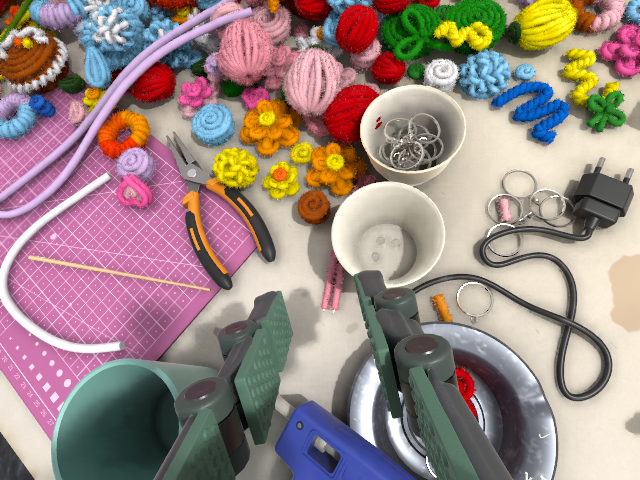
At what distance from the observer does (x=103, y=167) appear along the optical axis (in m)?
0.347

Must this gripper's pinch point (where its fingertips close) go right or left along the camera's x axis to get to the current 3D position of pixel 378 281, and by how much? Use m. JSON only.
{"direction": "right", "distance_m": 0.025}

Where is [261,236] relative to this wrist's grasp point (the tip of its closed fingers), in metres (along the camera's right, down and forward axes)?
(-0.045, -0.039, 0.122)

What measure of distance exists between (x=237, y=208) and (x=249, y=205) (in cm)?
1.0

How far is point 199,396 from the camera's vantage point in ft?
0.354

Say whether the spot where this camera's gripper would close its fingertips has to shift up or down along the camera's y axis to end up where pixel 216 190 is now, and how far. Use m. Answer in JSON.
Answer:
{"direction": "up", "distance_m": 0.077}

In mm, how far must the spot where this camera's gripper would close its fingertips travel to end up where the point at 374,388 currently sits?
91

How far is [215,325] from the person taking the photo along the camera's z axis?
28.7cm

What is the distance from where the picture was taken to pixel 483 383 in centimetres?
24.4

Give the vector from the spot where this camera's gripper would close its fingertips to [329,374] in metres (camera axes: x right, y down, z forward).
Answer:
(0.006, 0.056, 0.097)

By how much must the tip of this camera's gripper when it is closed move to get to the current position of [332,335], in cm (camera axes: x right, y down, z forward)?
(0.8, 3.1, 10.5)

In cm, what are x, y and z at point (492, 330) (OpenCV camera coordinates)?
(11.6, 6.1, 25.5)

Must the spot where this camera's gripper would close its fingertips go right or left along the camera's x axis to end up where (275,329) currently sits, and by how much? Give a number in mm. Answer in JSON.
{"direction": "left", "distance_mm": 19}

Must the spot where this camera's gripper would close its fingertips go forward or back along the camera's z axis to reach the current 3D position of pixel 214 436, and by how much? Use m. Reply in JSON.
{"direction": "back", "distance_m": 0.065}

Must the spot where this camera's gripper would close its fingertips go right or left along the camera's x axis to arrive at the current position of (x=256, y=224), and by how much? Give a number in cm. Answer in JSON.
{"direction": "left", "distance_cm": 5.0}

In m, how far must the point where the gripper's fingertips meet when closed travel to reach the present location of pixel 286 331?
0.020

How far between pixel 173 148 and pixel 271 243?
13.0cm

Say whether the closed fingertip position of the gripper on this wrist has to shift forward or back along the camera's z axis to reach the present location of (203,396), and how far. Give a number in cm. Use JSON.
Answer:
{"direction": "back", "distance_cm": 5.9}

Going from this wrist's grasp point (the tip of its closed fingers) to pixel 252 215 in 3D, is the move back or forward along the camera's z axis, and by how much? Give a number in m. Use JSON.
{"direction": "forward", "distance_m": 0.128}
